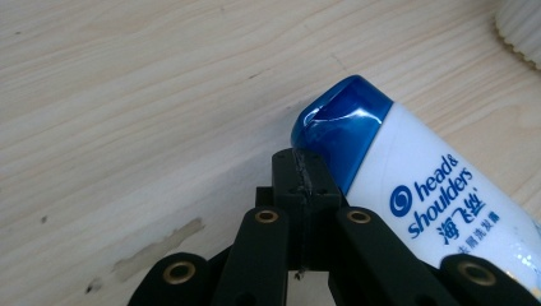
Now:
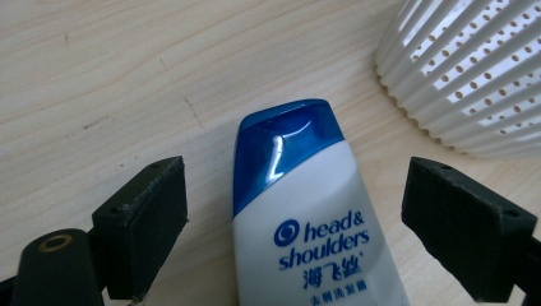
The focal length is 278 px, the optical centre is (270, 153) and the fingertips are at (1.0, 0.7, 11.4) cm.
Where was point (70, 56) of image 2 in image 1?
[228, 23]
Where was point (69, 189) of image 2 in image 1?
[245, 126]
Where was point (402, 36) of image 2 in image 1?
out of view
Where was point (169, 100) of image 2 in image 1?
[319, 56]
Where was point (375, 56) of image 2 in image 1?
[495, 20]
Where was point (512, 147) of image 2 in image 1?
out of view
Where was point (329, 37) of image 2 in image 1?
[447, 8]
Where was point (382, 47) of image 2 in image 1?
[503, 11]
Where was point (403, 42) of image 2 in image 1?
out of view
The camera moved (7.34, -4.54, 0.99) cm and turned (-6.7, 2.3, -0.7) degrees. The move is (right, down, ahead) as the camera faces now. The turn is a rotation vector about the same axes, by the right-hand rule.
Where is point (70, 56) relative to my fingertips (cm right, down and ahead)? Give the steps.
Same point in image 1: (228, 23)
Lens distortion: small
With the camera's turn undone = (228, 23) rotated by (6.7, -2.3, 0.7) degrees = (215, -21)
Parallax in x = 215 − 70 = 145 px
Pixels from centre = 215 − 270 = -55 px
Depth = (focal length × move right − pixels from centre × move ahead) / parallax = (278 × 7.34 − (-55) × 0.99) / 145 = (2040.52 − (-54.45)) / 145 = 2094.97 / 145 = 14.4 cm
Right of the camera ≈ -10.5 cm
Down from the camera ≈ -5.1 cm
Offset = (right, down, depth) − fingertips = (-10.5, -5.1, 14.4) − (1.0, 0.7, 11.4) = (-11.5, -5.8, 3.0) cm
Between the fingers? no
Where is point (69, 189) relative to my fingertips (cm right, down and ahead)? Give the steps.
Same point in image 1: (245, 126)
Lens distortion: small
With the camera's turn undone = (245, 126) rotated by (6.7, -2.3, 0.7) degrees = (234, 92)
Parallax in x = 234 − 69 = 165 px
Pixels from centre = 234 − 270 = -36 px
Depth = (focal length × move right − pixels from centre × move ahead) / parallax = (278 × 7.34 − (-36) × 0.99) / 165 = (2040.52 − (-35.64)) / 165 = 2076.16 / 165 = 12.6 cm
Right of the camera = (x − centre x) × depth / focal length = (69 − 270) × 12.6 / 278 = -9.1 cm
Down from the camera = (y − centre y) × depth / focal length = (189 − 153) × 12.6 / 278 = 1.6 cm
Offset = (right, down, depth) − fingertips = (-9.1, 1.6, 12.6) − (1.0, 0.7, 11.4) = (-10.1, 0.9, 1.2) cm
Between the fingers? no
